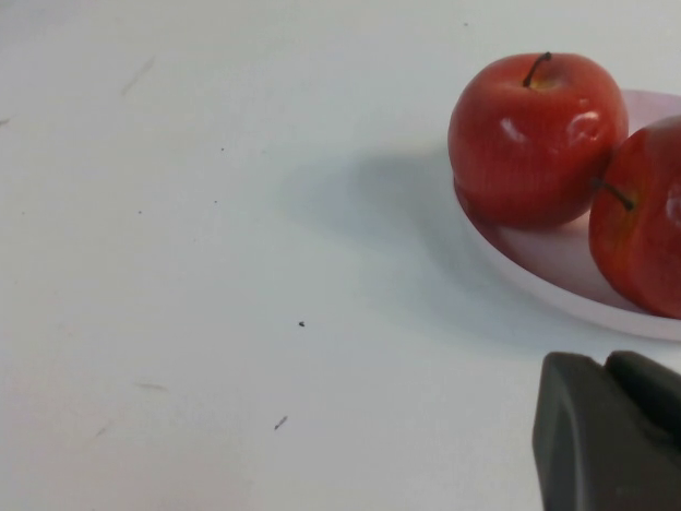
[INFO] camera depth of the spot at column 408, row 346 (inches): 11.0
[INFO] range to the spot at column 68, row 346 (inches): 11.4
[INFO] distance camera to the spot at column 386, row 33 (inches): 20.6
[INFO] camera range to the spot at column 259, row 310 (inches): 11.8
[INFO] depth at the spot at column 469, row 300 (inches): 11.8
